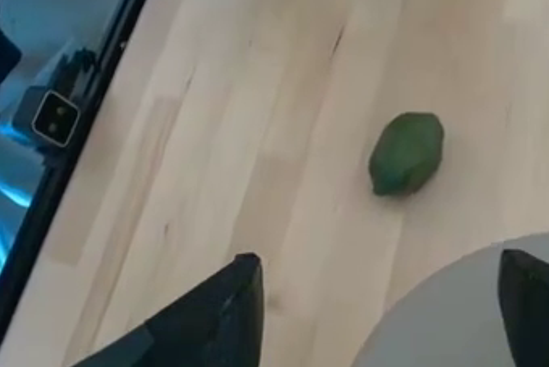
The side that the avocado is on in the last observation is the right.
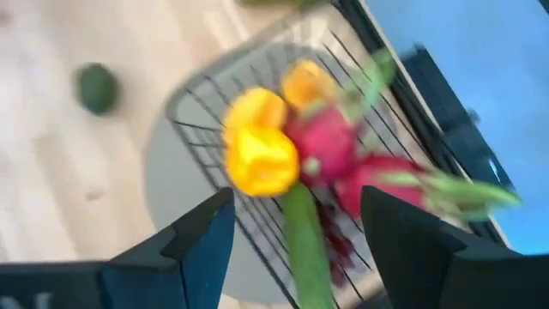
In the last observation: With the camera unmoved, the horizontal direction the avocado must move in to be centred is right.
